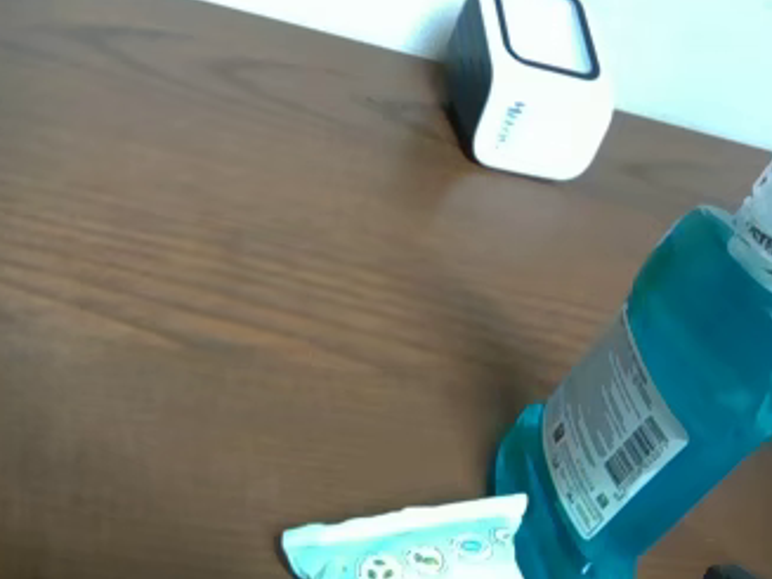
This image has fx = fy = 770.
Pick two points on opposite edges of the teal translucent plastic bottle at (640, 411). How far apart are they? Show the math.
Real span ≈ 5.5 cm
Edges: (585, 357), (714, 485)
Span in pixels = √((714 − 585)² + (485 − 357)²) = 182 px
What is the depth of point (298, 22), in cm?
56.3
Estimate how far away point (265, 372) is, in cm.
31.0
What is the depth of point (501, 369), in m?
0.356
